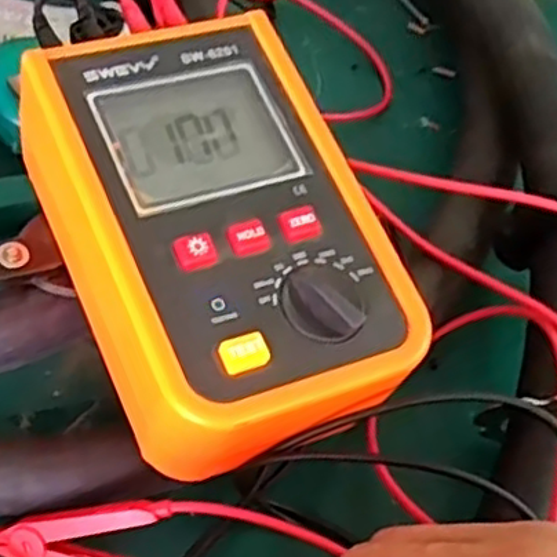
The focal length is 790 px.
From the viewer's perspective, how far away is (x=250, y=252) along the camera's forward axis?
0.892 feet

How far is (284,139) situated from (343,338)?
0.269 feet

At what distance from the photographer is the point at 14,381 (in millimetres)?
354

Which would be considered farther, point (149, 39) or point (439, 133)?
point (439, 133)

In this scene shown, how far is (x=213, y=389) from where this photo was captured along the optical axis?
0.242 metres

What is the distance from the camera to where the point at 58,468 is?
297 mm

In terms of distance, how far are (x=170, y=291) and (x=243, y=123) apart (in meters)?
0.081

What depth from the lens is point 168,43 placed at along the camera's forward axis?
0.313 metres

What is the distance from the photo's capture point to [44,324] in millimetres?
315

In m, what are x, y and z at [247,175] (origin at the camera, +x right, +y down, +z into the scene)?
(-0.012, -0.035, 0.293)

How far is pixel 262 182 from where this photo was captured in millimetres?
293

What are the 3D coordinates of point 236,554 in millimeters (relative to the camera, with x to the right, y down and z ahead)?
(-16, 111, 304)

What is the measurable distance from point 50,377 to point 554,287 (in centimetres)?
22.8

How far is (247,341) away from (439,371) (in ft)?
0.493

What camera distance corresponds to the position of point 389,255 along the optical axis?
0.287 m

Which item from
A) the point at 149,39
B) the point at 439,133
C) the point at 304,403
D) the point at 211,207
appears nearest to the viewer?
the point at 304,403

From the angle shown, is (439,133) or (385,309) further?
(439,133)

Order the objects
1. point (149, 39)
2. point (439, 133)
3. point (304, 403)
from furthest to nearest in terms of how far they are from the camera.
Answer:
point (439, 133), point (149, 39), point (304, 403)

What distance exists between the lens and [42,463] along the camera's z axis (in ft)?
0.974

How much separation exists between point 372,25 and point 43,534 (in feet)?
1.276

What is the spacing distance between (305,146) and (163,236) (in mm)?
68

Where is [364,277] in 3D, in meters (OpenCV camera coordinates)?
(0.029, 0.001, 0.281)
